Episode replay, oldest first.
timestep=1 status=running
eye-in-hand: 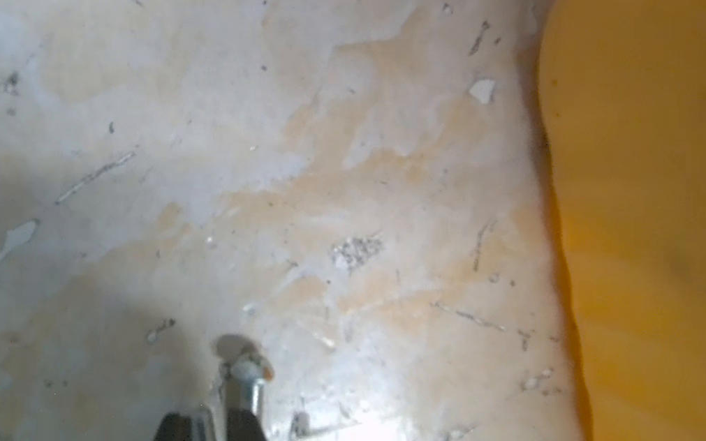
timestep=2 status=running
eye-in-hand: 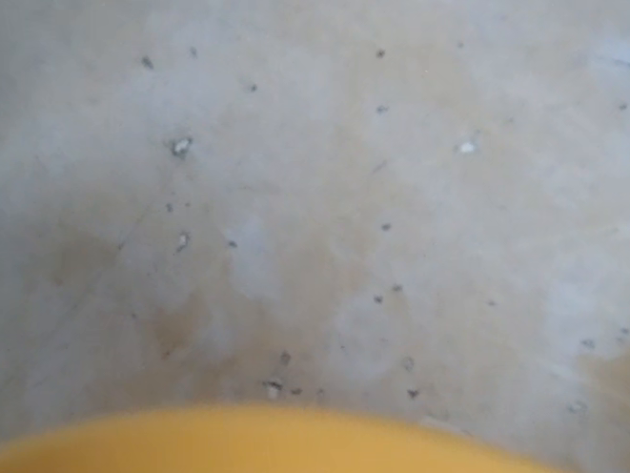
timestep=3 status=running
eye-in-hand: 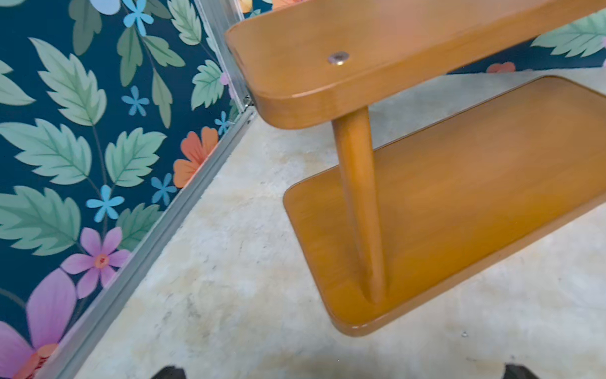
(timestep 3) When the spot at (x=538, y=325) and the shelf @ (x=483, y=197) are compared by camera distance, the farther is the shelf @ (x=483, y=197).
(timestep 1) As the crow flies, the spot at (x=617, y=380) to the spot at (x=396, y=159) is 0.068 metres.
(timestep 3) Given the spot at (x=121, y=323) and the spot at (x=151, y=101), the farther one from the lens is the spot at (x=151, y=101).
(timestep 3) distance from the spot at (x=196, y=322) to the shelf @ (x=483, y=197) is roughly 0.220 metres
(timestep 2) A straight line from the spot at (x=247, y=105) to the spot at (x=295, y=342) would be 0.038 metres long.
